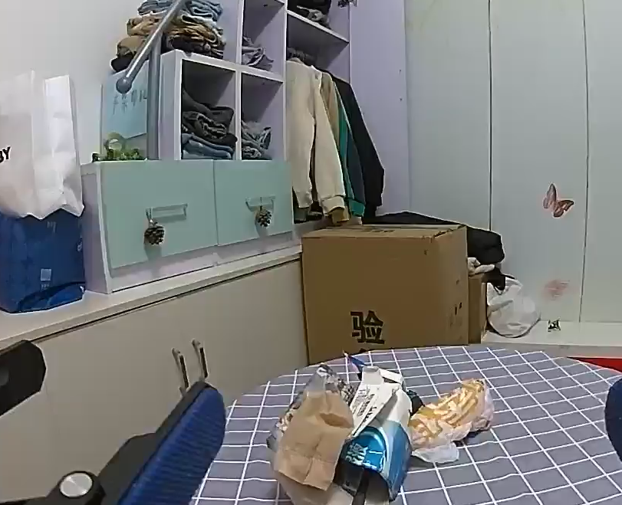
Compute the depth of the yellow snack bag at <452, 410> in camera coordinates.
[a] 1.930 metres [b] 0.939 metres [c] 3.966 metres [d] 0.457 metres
d
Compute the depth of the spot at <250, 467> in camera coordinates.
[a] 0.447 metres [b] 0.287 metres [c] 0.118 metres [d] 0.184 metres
a
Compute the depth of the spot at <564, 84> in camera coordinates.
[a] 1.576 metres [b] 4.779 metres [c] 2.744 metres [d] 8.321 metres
a
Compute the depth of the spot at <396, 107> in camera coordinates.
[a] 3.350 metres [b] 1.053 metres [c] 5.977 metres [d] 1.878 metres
d
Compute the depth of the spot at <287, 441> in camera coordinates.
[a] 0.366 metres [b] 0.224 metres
a
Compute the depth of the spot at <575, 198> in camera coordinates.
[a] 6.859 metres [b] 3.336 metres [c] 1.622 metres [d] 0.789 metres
c
